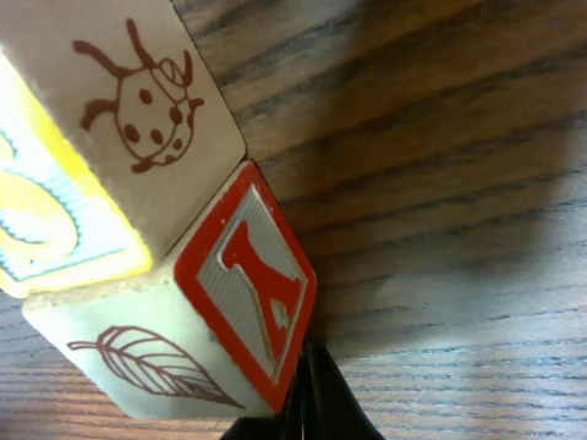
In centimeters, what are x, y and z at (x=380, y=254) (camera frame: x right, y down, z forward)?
(1.7, 0.7, 7.6)

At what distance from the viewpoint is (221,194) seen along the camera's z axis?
5.9cm

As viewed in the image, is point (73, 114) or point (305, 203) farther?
point (305, 203)

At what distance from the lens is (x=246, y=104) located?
0.216ft

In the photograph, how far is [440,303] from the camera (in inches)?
3.10

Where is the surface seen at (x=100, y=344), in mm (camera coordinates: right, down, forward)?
(-27, 18, 56)

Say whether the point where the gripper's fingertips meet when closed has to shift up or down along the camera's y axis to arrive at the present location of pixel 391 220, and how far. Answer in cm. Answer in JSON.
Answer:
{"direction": "up", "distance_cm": 3.4}

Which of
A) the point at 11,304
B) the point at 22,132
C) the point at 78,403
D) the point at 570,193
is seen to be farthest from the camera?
the point at 78,403

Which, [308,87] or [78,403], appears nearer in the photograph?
[308,87]

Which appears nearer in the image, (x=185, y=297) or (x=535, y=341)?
(x=185, y=297)

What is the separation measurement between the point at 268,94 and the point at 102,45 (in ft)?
0.084

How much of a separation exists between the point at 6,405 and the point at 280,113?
0.182 metres

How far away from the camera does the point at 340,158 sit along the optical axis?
0.220 ft

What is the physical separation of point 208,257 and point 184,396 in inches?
0.94

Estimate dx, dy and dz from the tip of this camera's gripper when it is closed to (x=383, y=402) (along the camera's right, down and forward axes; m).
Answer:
(0.021, 0.012, 0.006)

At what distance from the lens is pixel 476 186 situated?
6.4cm

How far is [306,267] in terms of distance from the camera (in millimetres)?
78

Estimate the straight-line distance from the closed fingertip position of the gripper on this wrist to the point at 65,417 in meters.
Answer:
0.119

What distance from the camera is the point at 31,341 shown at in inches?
5.13

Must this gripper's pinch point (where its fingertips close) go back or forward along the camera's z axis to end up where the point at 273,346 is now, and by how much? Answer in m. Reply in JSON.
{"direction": "back", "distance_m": 0.033}

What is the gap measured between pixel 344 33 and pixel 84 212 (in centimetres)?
4.2

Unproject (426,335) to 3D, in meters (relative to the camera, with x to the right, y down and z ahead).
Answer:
(0.029, 0.025, 0.085)

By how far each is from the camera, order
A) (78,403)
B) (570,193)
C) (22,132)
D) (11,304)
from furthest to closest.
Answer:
(78,403) → (11,304) → (570,193) → (22,132)

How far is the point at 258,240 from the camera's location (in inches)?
2.55

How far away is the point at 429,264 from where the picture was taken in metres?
0.074

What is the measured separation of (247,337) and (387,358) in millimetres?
47

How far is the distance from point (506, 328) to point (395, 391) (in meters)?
0.033
